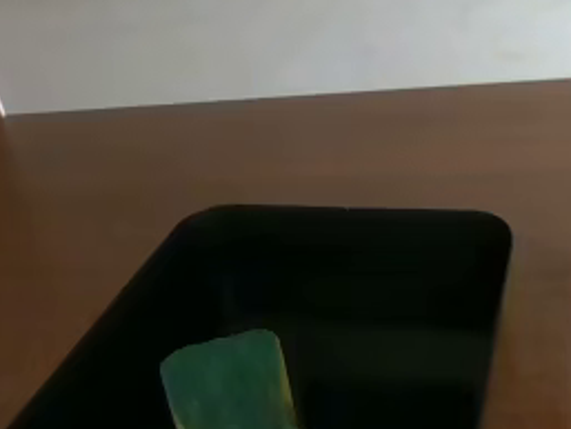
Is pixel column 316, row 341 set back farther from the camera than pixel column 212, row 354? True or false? True.
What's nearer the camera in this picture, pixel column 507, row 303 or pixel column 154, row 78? Pixel column 507, row 303.
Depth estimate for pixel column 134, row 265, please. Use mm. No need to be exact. Around 477 mm.
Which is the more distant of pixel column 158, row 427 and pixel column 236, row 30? Pixel column 236, row 30.
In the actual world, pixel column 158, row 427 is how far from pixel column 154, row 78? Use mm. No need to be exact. Around 425 mm.
